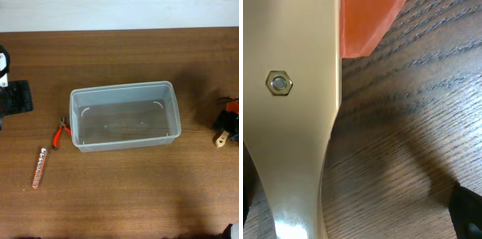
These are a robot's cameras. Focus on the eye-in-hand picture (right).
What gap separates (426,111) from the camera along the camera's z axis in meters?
0.084

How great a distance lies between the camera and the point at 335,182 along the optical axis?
94mm

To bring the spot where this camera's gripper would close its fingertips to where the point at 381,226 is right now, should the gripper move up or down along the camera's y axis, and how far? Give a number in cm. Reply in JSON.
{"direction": "down", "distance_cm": 1.7}

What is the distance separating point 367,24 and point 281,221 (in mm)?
77

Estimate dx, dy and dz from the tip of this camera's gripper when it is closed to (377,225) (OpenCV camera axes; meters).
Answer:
(0.014, 0.017, 0.011)

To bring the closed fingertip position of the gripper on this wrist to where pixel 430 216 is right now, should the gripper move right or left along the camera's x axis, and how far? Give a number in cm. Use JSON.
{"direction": "right", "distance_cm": 3.9}

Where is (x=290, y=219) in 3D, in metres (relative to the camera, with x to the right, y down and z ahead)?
(-0.028, 0.039, 0.082)

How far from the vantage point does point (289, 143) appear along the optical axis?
0.225 ft

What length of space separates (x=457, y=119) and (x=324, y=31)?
0.060 metres

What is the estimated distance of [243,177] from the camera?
9.1 cm

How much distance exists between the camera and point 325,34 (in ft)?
0.184

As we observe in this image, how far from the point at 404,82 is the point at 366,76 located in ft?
0.046

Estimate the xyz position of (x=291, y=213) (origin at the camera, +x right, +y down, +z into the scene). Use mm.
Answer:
(-27, 36, 80)

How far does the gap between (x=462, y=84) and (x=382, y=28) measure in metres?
0.038

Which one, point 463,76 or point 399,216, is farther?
point 399,216

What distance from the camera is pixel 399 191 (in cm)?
9.8

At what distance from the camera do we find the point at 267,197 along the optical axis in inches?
3.02

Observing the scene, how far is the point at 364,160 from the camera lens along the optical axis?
0.090 m

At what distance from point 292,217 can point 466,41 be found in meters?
0.089

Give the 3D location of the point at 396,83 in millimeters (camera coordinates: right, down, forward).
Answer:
(12, -13, 79)

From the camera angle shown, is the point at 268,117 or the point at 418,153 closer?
the point at 268,117

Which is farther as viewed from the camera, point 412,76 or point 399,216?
point 399,216

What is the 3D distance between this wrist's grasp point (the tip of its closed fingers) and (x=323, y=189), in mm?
11

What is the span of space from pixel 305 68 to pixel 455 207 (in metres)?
0.085

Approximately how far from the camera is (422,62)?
0.077 m
